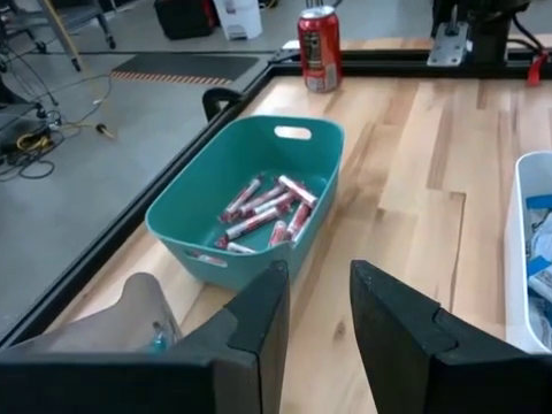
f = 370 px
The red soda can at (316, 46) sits 0.581 m from the camera.
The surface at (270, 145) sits 0.462 m from the camera.
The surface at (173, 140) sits 2.452 m from the camera.
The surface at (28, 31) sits 4.455 m from the camera.
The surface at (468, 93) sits 0.549 m from the camera.
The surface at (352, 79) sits 0.649 m from the camera.
